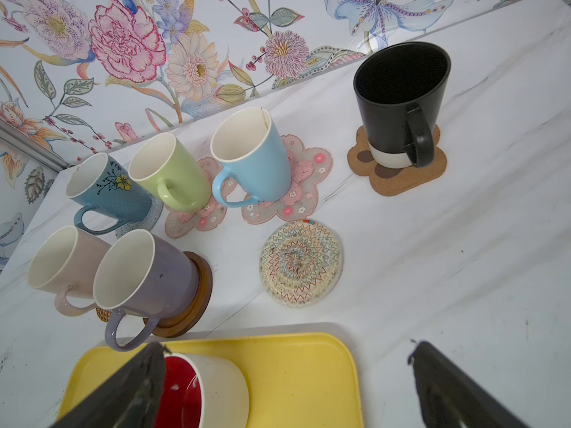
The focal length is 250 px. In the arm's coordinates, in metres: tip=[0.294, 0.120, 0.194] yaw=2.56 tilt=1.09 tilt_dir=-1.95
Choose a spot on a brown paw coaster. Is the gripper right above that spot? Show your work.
Brown paw coaster: at (391, 181)
Where the gripper would land: (352, 374)
Offset right in the image ≈ 0.077 m
Offset up in the image ≈ 0.189 m
Image right, in the arm's axes = (cos(yaw), sin(yaw)) = (cos(2.56), sin(2.56)) = (-0.836, 0.549)
Image up, in the arm's axes = (-sin(yaw), cos(yaw)) = (-0.549, -0.836)
Move = offset right × image right + offset up × image up = 0.077 × (-0.836, 0.549) + 0.189 × (-0.549, -0.836) = (-0.168, -0.116) m
Goal = tip + move = (0.294, 0.120) + (-0.168, -0.116) = (0.126, 0.004) m
Length of the move = √((-0.168)² + (-0.116)²) = 0.204 m
Lined up (within 0.02 m)? 0.204 ≥ 0.02, so no
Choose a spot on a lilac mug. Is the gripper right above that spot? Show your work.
Lilac mug: at (143, 291)
Where the gripper would land: (352, 374)
Offset right in the image ≈ -0.198 m
Offset up in the image ≈ 0.075 m
Image right, in the arm's axes = (cos(yaw), sin(yaw)) = (cos(2.56), sin(2.56)) = (-0.836, 0.549)
Image up, in the arm's axes = (-sin(yaw), cos(yaw)) = (-0.549, -0.836)
Move = offset right × image right + offset up × image up = -0.198 × (-0.836, 0.549) + 0.075 × (-0.549, -0.836) = (0.124, -0.171) m
Goal = tip + move = (0.294, 0.120) + (0.124, -0.171) = (0.418, -0.051) m
Length of the move = √(0.124² + (-0.171)²) = 0.211 m
Lined up (within 0.02 m)? 0.211 ≥ 0.02, so no
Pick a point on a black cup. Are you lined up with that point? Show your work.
Black cup: at (401, 78)
Where the gripper would land: (352, 374)
Offset right in the image ≈ 0.108 m
Offset up in the image ≈ 0.266 m
Image right, in the arm's axes = (cos(yaw), sin(yaw)) = (cos(2.56), sin(2.56)) = (-0.836, 0.549)
Image up, in the arm's axes = (-sin(yaw), cos(yaw)) = (-0.549, -0.836)
Move = offset right × image right + offset up × image up = 0.108 × (-0.836, 0.549) + 0.266 × (-0.549, -0.836) = (-0.236, -0.163) m
Goal = tip + move = (0.294, 0.120) + (-0.236, -0.163) = (0.058, -0.043) m
Length of the move = √((-0.236)² + (-0.163)²) = 0.287 m
Lined up (within 0.02 m)? 0.287 ≥ 0.02, so no
